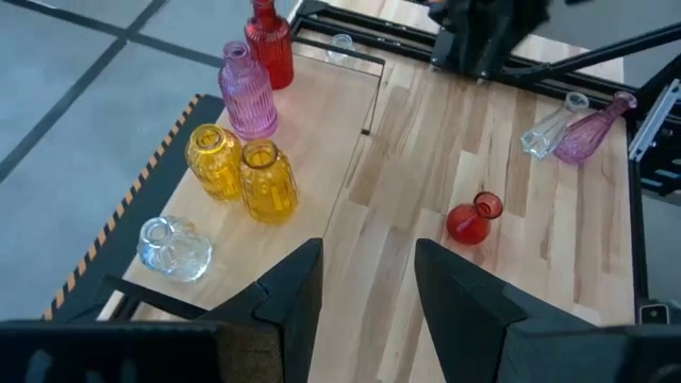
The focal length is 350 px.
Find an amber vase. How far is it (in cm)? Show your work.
Pixel: (268, 182)
Endpoints: (242, 184), (294, 178)
Span in pixels = √((294 − 242)² + (184 − 178)²) = 52 px
Actual span ≈ 5.4 cm
Depth = focal length × actual span / span in pixels = 350 × 5.4 / 52 = 36.3 cm
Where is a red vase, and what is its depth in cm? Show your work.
Pixel: (469, 217)
Endpoints: (462, 204), (488, 231)
Span in pixels = √((488 − 462)² + (231 − 204)²) = 37 px
Actual span ≈ 5.6 cm
Depth = focal length × actual span / span in pixels = 350 × 5.6 / 37 = 53.0 cm
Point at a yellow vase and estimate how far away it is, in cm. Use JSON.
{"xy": [214, 145], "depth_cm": 35.5}
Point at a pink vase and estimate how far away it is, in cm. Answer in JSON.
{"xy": [587, 132], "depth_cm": 61.2}
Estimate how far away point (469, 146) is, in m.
0.668
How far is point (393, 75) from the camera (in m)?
0.741
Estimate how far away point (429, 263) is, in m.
0.090
